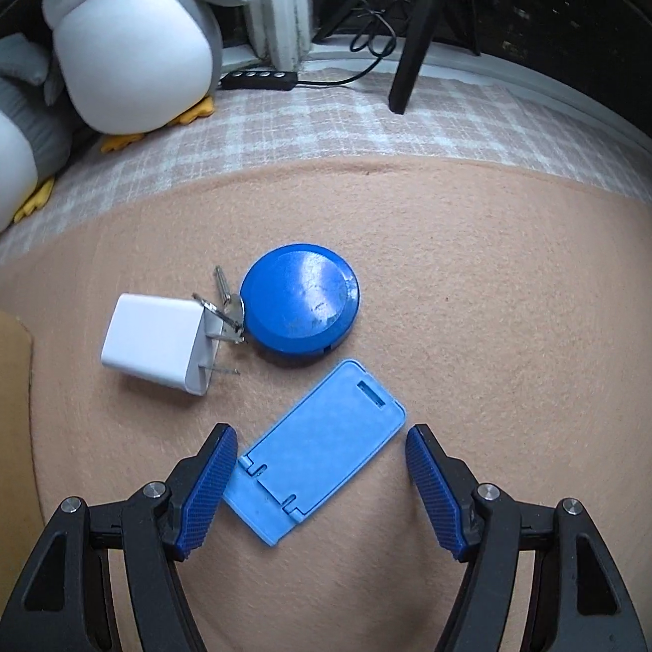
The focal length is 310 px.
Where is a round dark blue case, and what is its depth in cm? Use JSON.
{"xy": [300, 300], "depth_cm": 12.3}
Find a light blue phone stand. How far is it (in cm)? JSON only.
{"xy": [319, 452], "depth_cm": 11.6}
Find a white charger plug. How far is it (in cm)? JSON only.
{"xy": [159, 344], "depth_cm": 11.0}
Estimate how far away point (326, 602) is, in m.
0.103
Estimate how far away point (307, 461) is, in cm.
11.5
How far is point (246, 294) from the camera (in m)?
0.124
